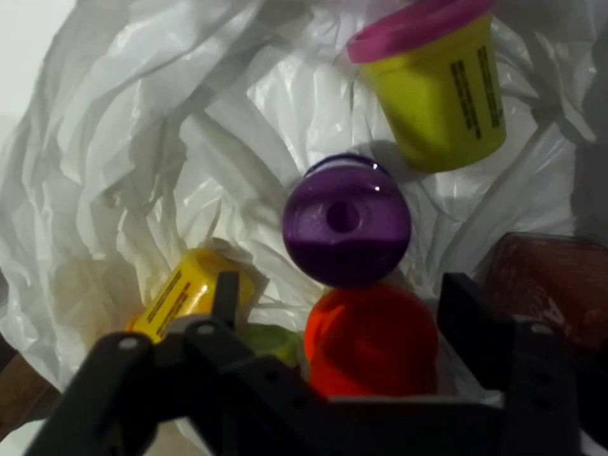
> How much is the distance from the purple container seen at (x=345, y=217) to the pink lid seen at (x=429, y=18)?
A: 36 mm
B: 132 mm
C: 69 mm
C: 69 mm
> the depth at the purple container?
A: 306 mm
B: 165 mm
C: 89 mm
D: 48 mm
B: 165 mm
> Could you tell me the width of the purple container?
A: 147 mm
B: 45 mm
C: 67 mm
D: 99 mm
B: 45 mm
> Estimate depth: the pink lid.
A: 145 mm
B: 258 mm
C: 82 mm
A: 145 mm
